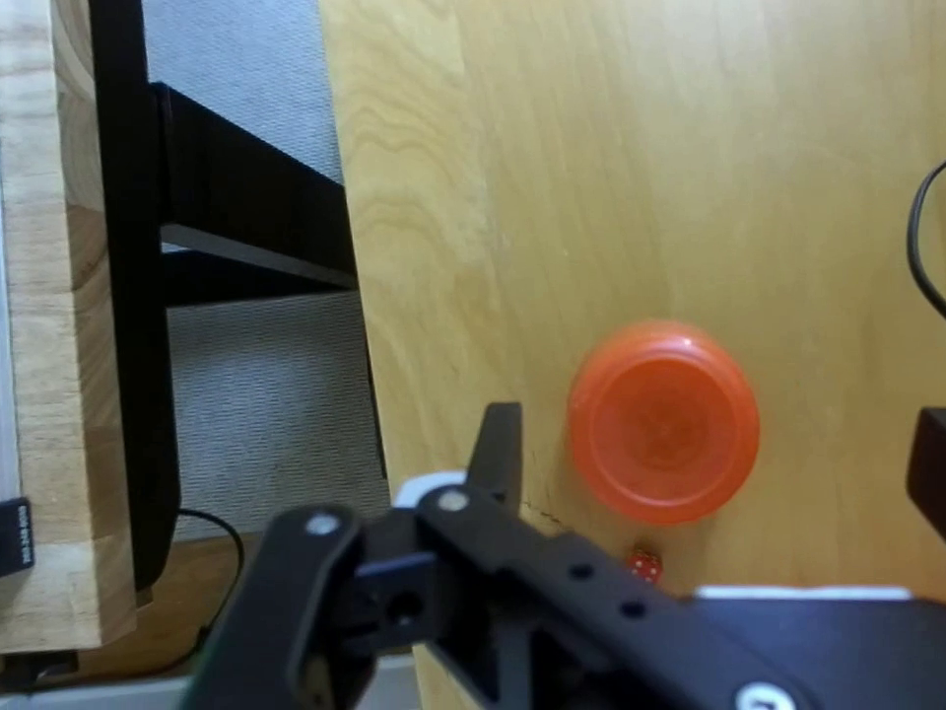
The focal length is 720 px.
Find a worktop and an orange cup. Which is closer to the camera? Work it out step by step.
Worktop: at (733, 197), depth ≈ 33.2 cm
Orange cup: at (663, 424), depth ≈ 21.7 cm
Depths: 21.7 < 33.2
Answer: orange cup
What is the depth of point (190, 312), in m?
1.181
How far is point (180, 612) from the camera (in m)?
1.201
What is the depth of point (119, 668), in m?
1.214
